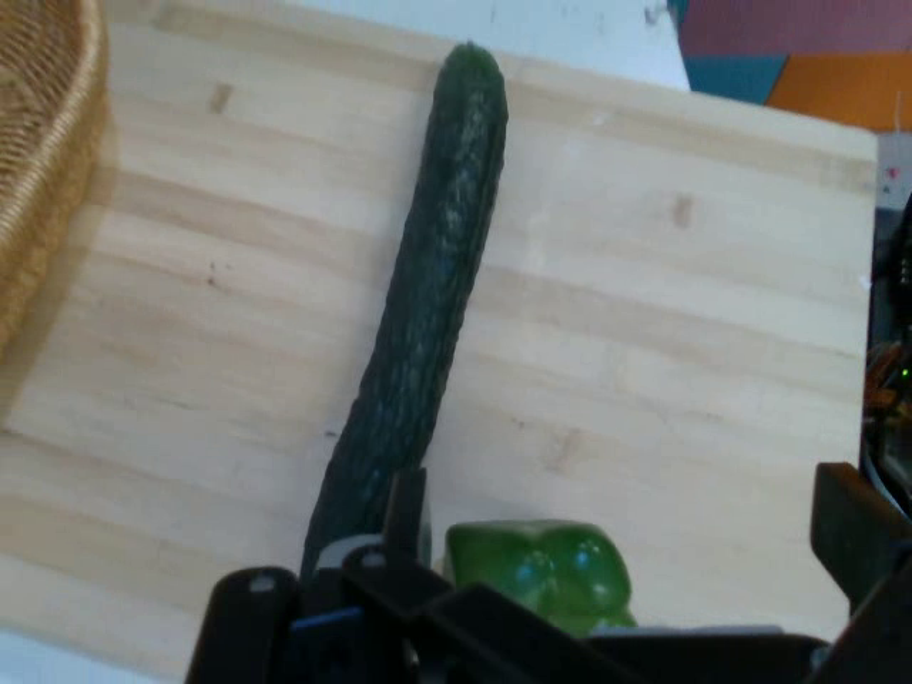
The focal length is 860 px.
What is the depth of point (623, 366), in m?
0.40
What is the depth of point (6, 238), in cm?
32.6
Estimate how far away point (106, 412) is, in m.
0.37
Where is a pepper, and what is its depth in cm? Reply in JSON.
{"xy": [562, 569], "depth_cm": 26.6}
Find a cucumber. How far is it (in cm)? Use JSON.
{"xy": [385, 438], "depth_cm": 33.2}
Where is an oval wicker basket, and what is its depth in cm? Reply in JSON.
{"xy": [52, 39], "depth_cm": 44.5}
